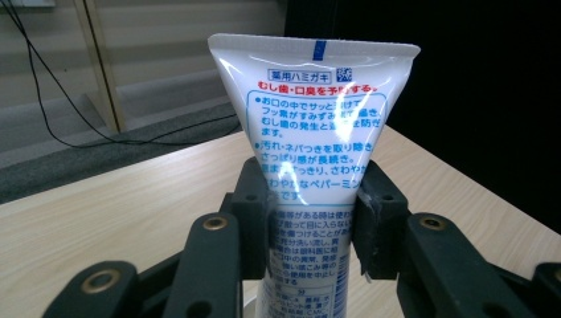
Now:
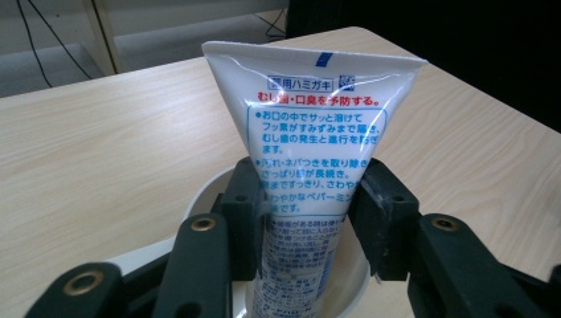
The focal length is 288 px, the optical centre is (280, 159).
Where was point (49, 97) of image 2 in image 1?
[81, 189]
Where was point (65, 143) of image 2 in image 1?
[98, 238]
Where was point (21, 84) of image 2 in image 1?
[23, 131]
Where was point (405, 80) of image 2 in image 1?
moved
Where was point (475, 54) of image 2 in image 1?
[451, 112]
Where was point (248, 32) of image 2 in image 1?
hidden
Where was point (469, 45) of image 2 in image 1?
[445, 104]
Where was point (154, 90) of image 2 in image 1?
[171, 179]
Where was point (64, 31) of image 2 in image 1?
[69, 83]
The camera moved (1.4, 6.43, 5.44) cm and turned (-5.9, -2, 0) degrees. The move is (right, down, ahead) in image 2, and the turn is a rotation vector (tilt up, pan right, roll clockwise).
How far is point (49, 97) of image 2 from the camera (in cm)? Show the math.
In image 1: (81, 189)
Lens distortion: small
Without the rotation = (81, 189) rotated by (5.9, 2, 0) degrees = (97, 159)
Shift in y = 159 − 97 = 62 px
Pixels from centre = 159 − 159 = 0 px
Depth = (focal length × move down − pixels from centre × move ahead) ÷ shift = (288 × 6.43 − 0 × 5.44) ÷ 62 = (1851.84 − 0) ÷ 62 = 1851.84 ÷ 62 = 29.9 cm
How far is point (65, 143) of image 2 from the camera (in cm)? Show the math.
In image 1: (98, 238)
Lens distortion: small
Without the rotation = (98, 238) rotated by (5.9, 2, 0) degrees = (116, 206)
Shift in y = 206 − 143 = 63 px
Pixels from centre = 206 − 159 = 47 px
Depth = (focal length × move down − pixels from centre × move ahead) ÷ shift = (288 × 6.43 − 47 × 5.44) ÷ 63 = (1851.84 − 255.68) ÷ 63 = 1596.16 ÷ 63 = 25.3 cm
